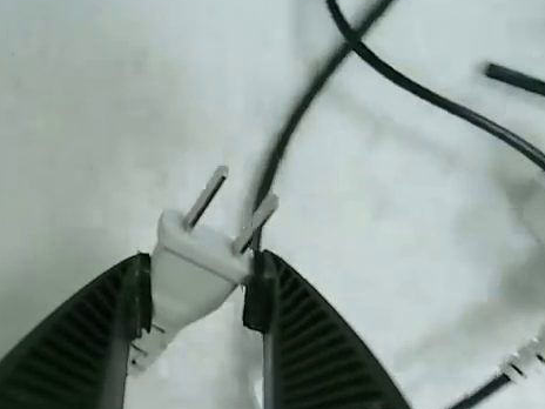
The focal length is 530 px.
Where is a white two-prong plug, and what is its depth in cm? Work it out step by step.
Position in the image: (186, 257)
Opposite edges: (152, 260), (233, 291)
Size in the image = √((233 − 152)² + (291 − 260)²) = 87 px
True size ≈ 2.1 cm
Depth = focal length × true size ÷ size in the image = 530 × 2.1 ÷ 87 = 12.8 cm
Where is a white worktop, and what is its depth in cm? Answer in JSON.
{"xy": [7, 67], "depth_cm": 17.8}
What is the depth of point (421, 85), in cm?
16.8
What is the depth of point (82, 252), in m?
0.181
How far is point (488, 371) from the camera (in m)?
0.174
